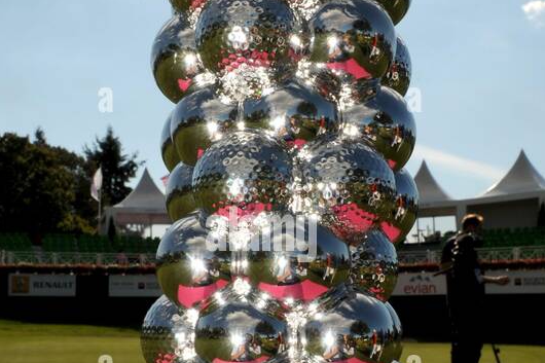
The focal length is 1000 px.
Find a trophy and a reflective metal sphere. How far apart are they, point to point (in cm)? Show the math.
Trophy: at (284, 349), depth ≈ 41.6 cm
Reflective metal sphere: at (246, 33), depth ≈ 42.0 cm
Difference across the image ≈ 13.3 cm
Depth difference = 42.0 - 41.6 = 0.4 cm
Distance = √(difference across the image² + depth difference²) = √(13.3² + 0.4²) = 13.3 cm
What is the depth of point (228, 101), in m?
0.440
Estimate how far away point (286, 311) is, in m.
0.424
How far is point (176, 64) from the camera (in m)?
0.468
